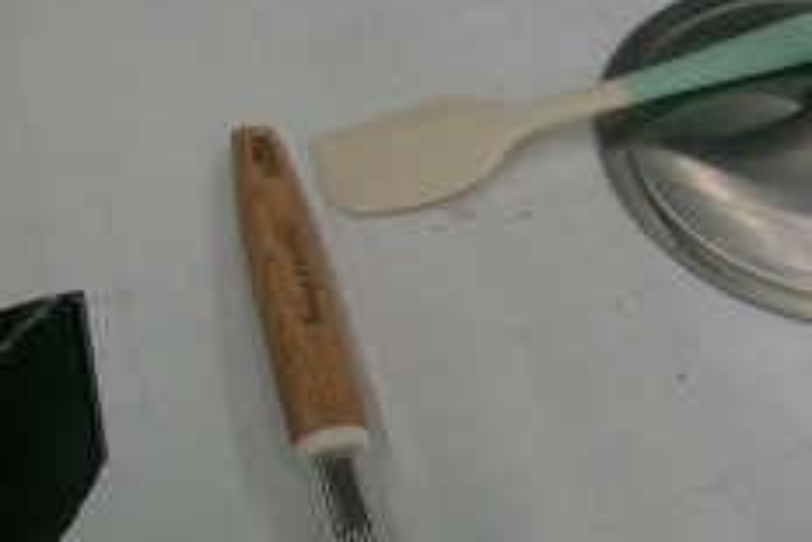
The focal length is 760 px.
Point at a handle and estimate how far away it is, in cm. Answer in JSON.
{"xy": [299, 302], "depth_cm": 21.1}
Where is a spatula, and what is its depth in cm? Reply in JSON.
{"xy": [397, 159], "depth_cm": 25.8}
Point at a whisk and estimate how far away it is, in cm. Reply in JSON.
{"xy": [320, 396], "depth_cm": 19.5}
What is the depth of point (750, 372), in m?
0.215
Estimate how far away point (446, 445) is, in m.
0.211
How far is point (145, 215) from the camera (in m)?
0.259
